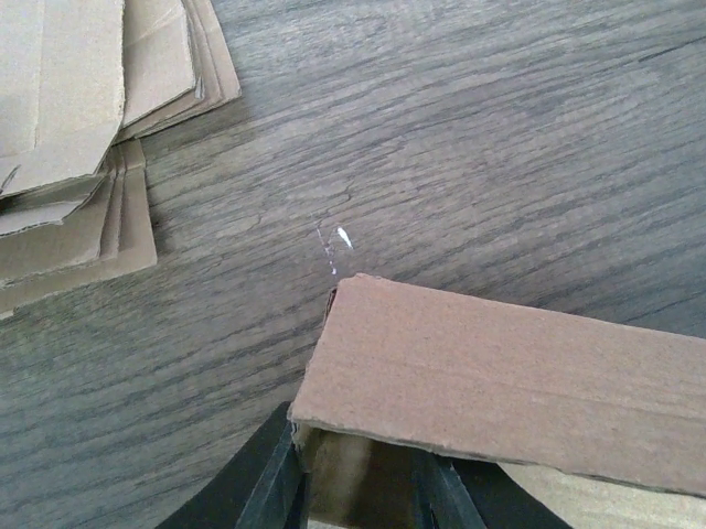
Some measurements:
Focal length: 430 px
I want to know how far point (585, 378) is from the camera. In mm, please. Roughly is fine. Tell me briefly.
It's roughly 83 mm from the lens.
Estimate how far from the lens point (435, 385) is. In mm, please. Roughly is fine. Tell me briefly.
Its depth is about 78 mm.
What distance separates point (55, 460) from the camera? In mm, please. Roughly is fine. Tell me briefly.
181 mm.
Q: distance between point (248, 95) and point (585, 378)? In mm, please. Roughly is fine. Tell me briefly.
My estimate is 212 mm.
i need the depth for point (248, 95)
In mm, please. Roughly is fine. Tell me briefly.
Somewhere near 230 mm.
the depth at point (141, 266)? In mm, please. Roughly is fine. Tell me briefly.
The depth is 186 mm.
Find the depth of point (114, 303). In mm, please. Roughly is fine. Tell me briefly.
That's 199 mm.
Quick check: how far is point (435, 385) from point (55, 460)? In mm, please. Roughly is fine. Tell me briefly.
Approximately 185 mm.
